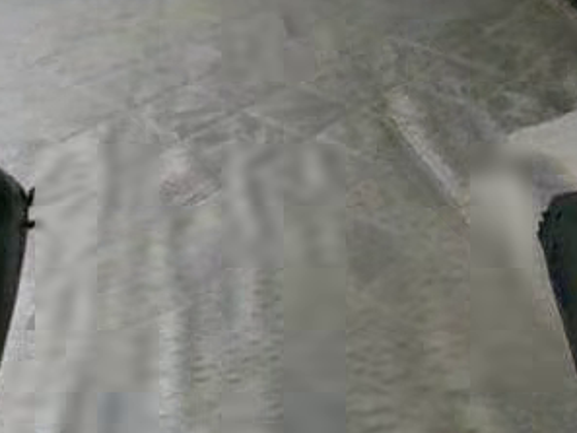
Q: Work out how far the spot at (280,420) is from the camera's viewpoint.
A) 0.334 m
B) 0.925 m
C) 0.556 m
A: C
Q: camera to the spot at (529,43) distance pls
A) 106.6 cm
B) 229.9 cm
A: A
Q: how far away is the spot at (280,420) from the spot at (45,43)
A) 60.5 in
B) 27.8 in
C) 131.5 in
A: B
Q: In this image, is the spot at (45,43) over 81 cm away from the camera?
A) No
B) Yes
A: B
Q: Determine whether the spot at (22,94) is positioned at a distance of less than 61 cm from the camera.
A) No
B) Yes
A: A
